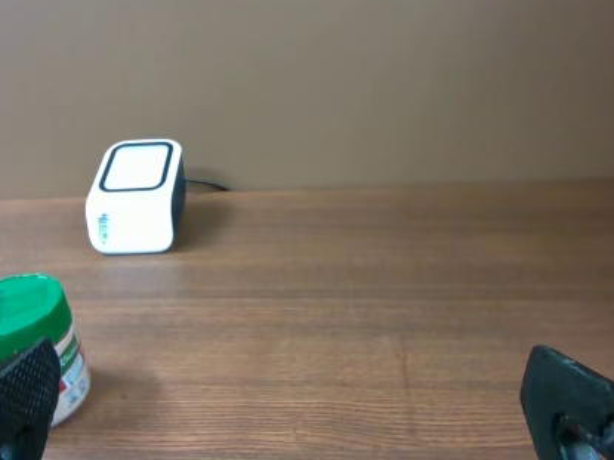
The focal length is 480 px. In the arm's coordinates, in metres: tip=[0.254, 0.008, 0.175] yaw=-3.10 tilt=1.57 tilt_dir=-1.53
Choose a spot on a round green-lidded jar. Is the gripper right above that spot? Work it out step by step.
Round green-lidded jar: at (15, 312)
Where the gripper would land: below the picture
Offset right in the picture ≈ -0.172 m
Offset up in the picture ≈ 0.159 m
Picture right, in the arm's axes = (cos(yaw), sin(yaw)) = (cos(-3.10), sin(-3.10)) = (-0.999, -0.042)
Picture up, in the arm's axes = (-sin(yaw), cos(yaw)) = (0.042, -0.999)
Move = offset right * picture right + offset up * picture up = -0.172 * (-0.999, -0.042) + 0.159 * (0.042, -0.999) = (0.179, -0.152) m
New position = tip + move = (0.254, 0.008) + (0.179, -0.152) = (0.433, -0.144) m
Length of the move = sqrt(0.179^2 + (-0.152)^2) = 0.235 m
Lined up (within 0.02 m)? 0.235 >= 0.02, so no
